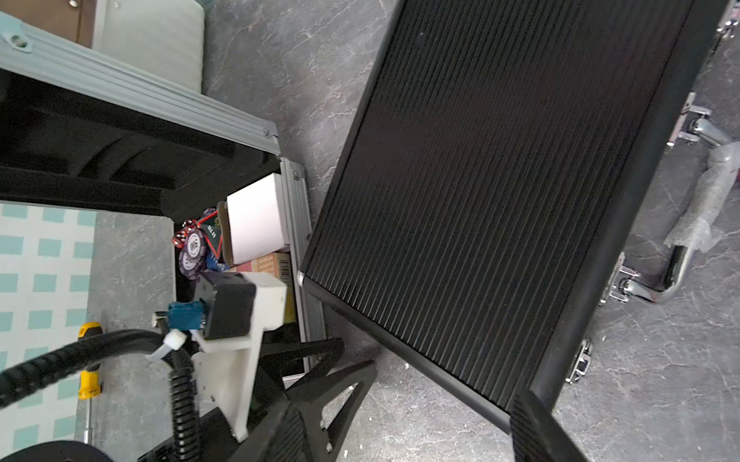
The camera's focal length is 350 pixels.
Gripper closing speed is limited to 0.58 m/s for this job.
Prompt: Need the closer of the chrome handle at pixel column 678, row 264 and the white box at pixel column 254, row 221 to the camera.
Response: The chrome handle

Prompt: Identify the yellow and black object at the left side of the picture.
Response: It is a screwdriver with a yellow and black handle.

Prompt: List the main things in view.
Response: ribbed black case, open case, poker chips, white box, screwdriver, checkered surface, gripper

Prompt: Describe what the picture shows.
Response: A gripper is above a grey marbled floor with a ribbed black case, an open silver-edged case holding chips and small boxes, and a screwdriver nearby.

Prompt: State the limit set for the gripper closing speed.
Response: 0.58 m/s

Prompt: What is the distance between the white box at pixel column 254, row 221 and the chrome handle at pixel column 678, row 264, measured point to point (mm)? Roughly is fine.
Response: 348 millimetres

